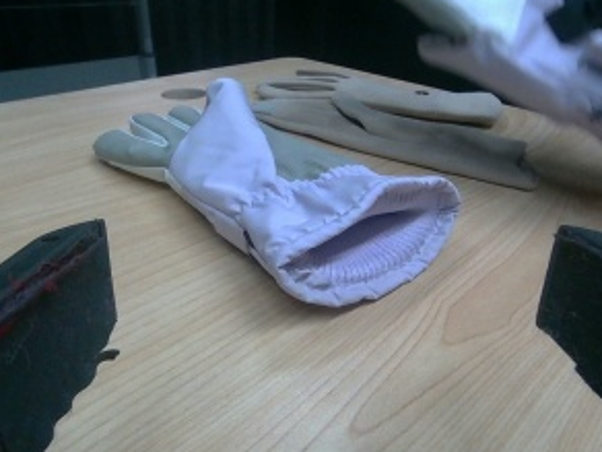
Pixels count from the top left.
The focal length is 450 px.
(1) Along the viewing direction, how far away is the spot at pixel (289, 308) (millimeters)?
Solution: 198 mm
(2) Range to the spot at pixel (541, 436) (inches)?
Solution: 5.9 in
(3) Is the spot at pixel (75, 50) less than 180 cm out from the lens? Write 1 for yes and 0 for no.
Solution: 1
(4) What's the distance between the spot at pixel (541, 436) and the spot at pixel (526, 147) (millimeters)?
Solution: 290 mm
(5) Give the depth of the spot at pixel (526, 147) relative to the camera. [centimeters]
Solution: 38.1 cm
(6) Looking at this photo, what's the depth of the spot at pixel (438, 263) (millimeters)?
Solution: 232 mm
